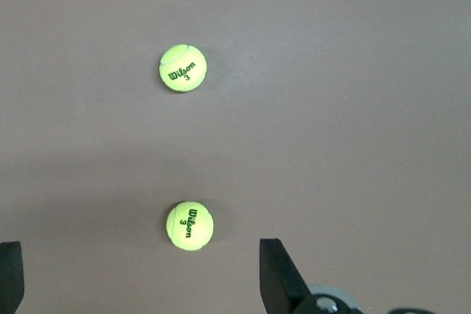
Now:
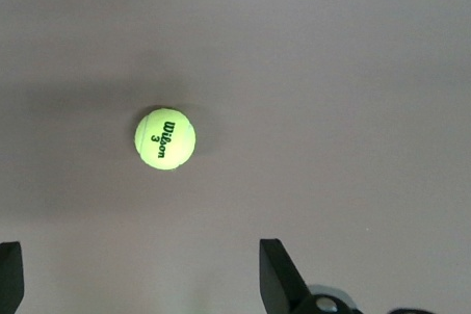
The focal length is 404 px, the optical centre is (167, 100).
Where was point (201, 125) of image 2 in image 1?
[217, 214]
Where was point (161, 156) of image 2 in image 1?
[188, 236]
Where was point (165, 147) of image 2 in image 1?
[191, 228]
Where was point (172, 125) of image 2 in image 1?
[195, 211]
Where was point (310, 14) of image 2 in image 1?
[288, 125]
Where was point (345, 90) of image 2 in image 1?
[324, 182]
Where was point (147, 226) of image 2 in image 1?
[177, 313]
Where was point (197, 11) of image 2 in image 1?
[207, 128]
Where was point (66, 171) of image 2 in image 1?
[109, 262]
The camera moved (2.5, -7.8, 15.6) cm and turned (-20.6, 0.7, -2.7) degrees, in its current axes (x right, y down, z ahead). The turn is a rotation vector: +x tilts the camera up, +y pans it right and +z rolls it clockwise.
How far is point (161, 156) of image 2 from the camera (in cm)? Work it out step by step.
In image 1: (188, 236)
Lens distortion: small
Corrected for the turn = (188, 236) rotated by (20.6, -0.7, 2.7) degrees = (179, 87)
Shift in y = 87 - 156 = -69 px
Pixels from centre = 87 - 100 = -13 px
Depth = (focal length * move down - pixels from centre * move ahead) / shift = (404 * (-7.8) - (-13) * 15.6) / (-69) = (-3151.2 - (-202.8)) / (-69) = -2948.4 / (-69) = 42.7 cm
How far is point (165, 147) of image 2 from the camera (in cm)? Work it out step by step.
In image 1: (191, 228)
Lens distortion: small
Corrected for the turn = (191, 228) rotated by (20.6, -0.7, 2.7) degrees = (183, 80)
Shift in y = 80 - 147 = -67 px
Pixels from centre = 80 - 100 = -20 px
Depth = (focal length * move down - pixels from centre * move ahead) / shift = (404 * (-7.8) - (-20) * 15.6) / (-67) = (-3151.2 - (-312)) / (-67) = -2839.2 / (-67) = 42.4 cm
